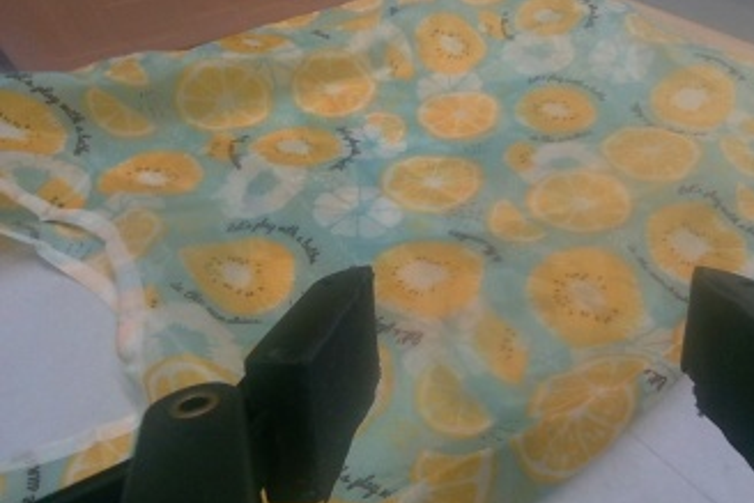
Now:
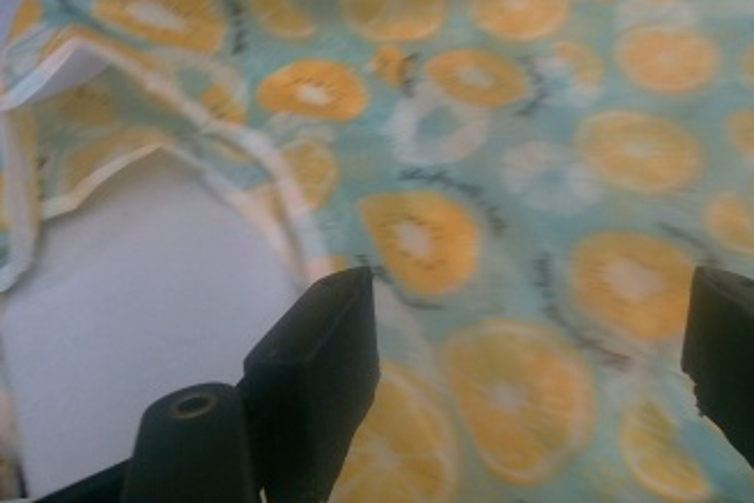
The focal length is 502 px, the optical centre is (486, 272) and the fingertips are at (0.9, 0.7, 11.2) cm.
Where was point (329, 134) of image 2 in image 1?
[160, 203]
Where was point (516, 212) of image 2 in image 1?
[326, 240]
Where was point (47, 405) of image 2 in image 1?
out of view
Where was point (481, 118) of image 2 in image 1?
[298, 175]
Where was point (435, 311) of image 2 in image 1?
[252, 324]
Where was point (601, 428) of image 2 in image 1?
[397, 392]
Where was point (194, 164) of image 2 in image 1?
[29, 243]
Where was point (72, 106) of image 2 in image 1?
out of view
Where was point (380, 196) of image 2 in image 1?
[207, 245]
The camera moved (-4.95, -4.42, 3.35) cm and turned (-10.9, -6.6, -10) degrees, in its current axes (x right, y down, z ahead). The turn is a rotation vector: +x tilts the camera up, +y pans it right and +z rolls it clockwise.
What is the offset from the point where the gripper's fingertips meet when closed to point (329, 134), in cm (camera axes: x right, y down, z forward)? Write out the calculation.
Match in image 1: (160, 203)
Lens distortion: small
Corrected for the turn = (160, 203) rotated by (10.9, 6.6, 10) degrees = (246, 59)
Disparity in x = 246 − 329 = -83 px
Pixels from centre = 246 − 486 = -240 px
Depth = (focal length × move right − pixels from centre × move ahead) / disparity = (502 × (-4.95) − (-240) × 3.35) / (-83) = (-2484.9 − (-804)) / (-83) = -1680.9 / (-83) = 20.3 cm
Right of the camera = (x − centre x) × depth / focal length = (329 − 486) × 20.3 / 502 = -6.3 cm
Down from the camera = (y − centre y) × depth / focal length = (134 − 272) × 20.3 / 502 = -5.6 cm
From the fingertips = (right, down, depth) − fingertips = (-6.3, -5.6, 20.3) − (0.9, 0.7, 11.2) = (-7.2, -6.3, 9.1) cm
Would the fingertips close on that exact spot? no
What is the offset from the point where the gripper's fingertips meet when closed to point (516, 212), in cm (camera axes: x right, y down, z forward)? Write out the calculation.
Match in image 1: (326, 240)
Lens distortion: small
Corrected for the turn = (326, 240) rotated by (10.9, 6.6, 10) degrees = (399, 122)
Disparity in x = 399 − 516 = -117 px
Pixels from centre = 399 − 486 = -87 px
Depth = (focal length × move right − pixels from centre × move ahead) / disparity = (502 × (-4.95) − (-87) × 3.35) / (-117) = (-2484.9 − (-291.45)) / (-117) = -2193.45 / (-117) = 18.7 cm
Right of the camera = (x − centre x) × depth / focal length = (516 − 486) × 18.7 / 502 = 1.1 cm
Down from the camera = (y − centre y) × depth / focal length = (212 − 272) × 18.7 / 502 = -2.2 cm
From the fingertips = (right, down, depth) − fingertips = (1.1, -2.2, 18.7) − (0.9, 0.7, 11.2) = (0.2, -2.9, 7.5) cm
Would the fingertips close on that exact spot? no
